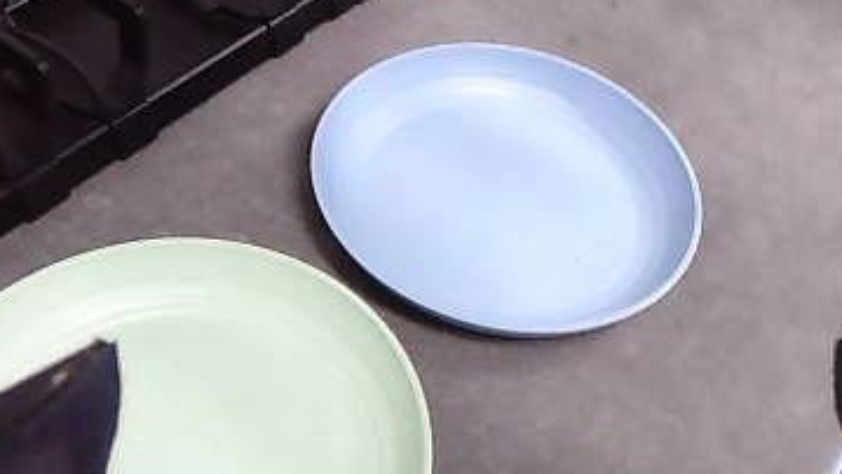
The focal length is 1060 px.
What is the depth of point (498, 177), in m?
0.567
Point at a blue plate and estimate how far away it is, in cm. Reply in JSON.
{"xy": [496, 179], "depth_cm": 56.5}
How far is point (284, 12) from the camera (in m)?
0.602
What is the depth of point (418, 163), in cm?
56.4
